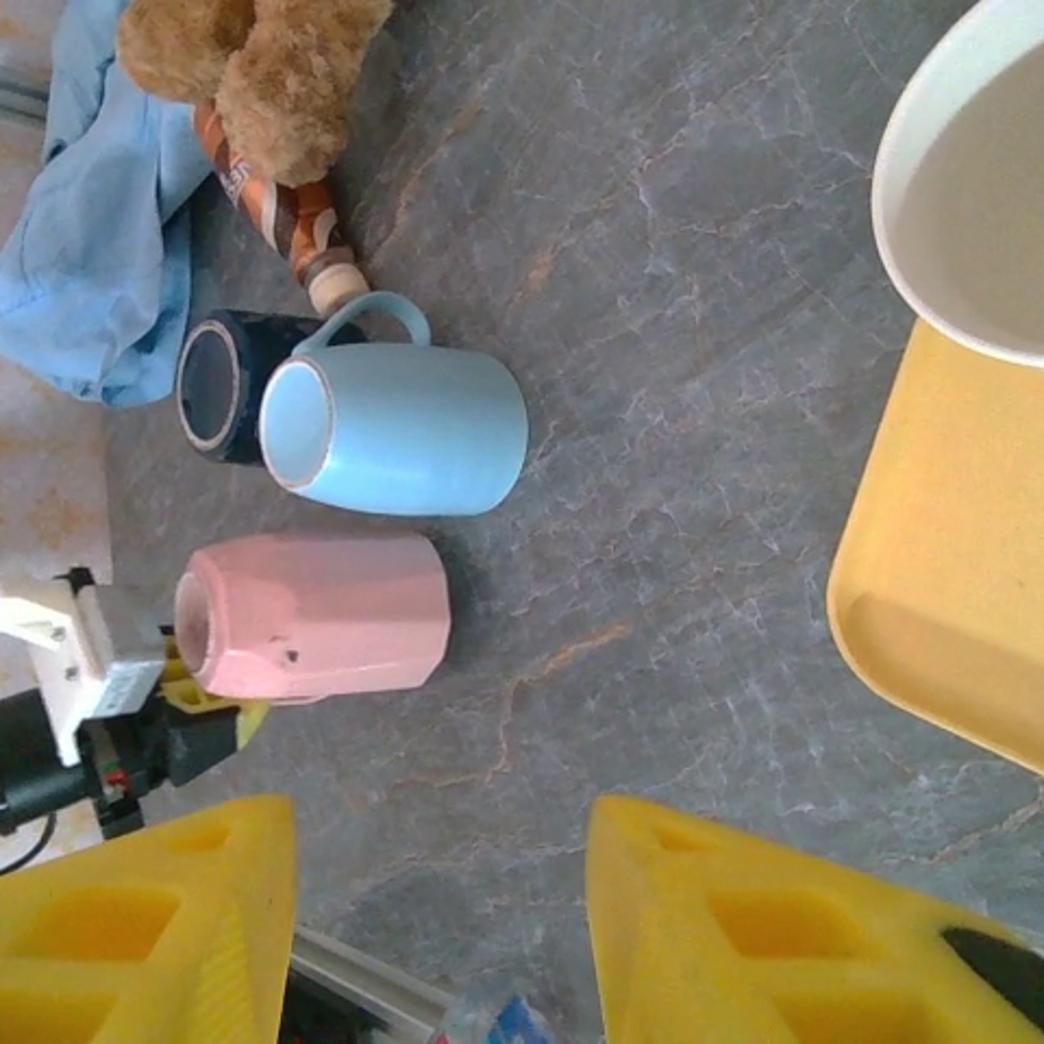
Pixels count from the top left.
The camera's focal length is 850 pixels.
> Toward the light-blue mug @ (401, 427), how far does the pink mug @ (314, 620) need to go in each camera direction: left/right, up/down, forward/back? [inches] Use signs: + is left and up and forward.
[-1.5, 3.3, -0.4]
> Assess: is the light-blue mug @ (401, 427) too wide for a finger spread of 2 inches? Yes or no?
Yes.
